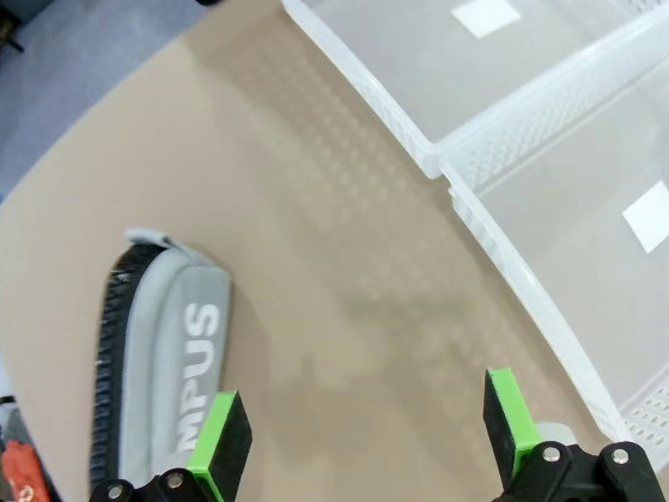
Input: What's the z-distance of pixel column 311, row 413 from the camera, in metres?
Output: Its depth is about 0.282 metres.
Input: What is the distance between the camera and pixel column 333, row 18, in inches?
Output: About 13.1 inches.
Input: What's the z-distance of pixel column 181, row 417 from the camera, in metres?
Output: It's 0.241 metres away.
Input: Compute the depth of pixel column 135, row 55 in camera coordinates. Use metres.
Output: I'd say 1.578 metres.
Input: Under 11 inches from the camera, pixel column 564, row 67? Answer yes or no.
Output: Yes.
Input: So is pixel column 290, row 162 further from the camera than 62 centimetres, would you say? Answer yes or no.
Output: No.
